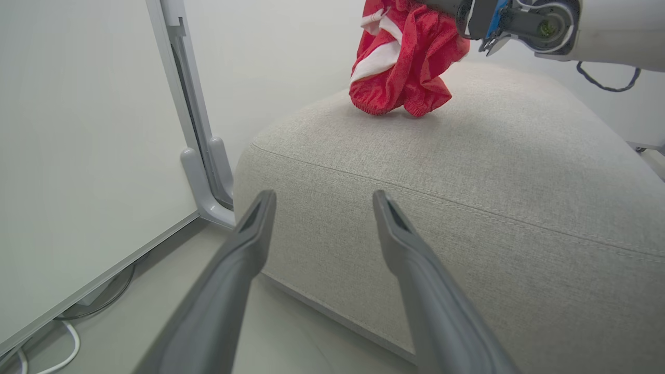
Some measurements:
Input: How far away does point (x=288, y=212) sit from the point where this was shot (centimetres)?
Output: 32.8 cm
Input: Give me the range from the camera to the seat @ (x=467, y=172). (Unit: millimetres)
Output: 257 mm
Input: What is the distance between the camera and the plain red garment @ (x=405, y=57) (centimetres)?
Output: 30.6 cm
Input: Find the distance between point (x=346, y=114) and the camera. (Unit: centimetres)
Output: 38.9 cm
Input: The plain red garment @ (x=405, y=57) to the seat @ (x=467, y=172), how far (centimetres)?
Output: 15.8 cm
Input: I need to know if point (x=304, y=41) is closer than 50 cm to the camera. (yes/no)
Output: No
